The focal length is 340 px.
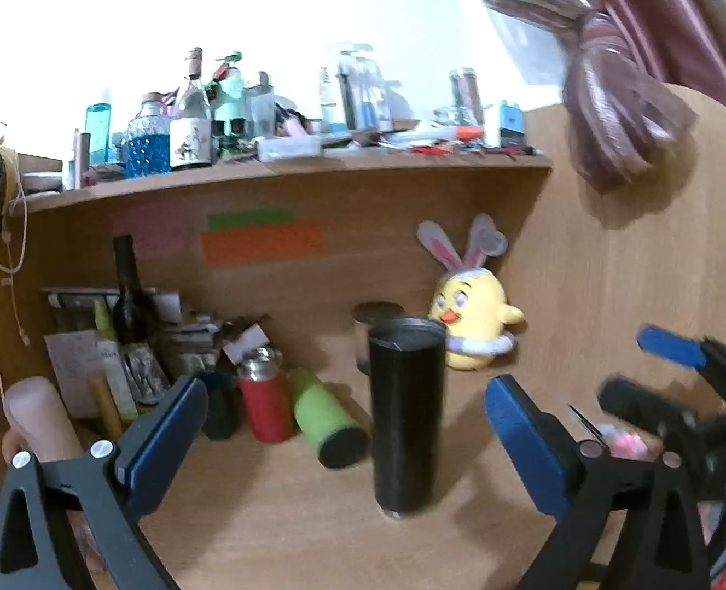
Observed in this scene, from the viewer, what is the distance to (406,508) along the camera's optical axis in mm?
278

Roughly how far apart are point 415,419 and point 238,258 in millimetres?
426

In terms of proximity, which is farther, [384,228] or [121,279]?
[384,228]

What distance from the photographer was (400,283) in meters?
0.646

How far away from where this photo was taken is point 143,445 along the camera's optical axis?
0.066 meters

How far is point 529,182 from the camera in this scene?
0.479m

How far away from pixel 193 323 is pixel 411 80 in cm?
60.2

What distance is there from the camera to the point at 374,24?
1.665ft

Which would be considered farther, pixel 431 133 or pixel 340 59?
pixel 340 59

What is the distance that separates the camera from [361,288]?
2.053ft

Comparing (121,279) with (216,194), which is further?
(216,194)

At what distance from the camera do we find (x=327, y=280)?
60.4cm

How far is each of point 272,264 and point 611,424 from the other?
23.74 inches

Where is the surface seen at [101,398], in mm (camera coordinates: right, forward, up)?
(-379, 364, -158)

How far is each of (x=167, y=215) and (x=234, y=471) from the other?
1.381ft

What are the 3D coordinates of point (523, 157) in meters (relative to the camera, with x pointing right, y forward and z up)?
(0.228, 0.404, 0.190)

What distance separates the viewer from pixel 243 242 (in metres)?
0.544

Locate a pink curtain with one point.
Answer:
[615, 93]
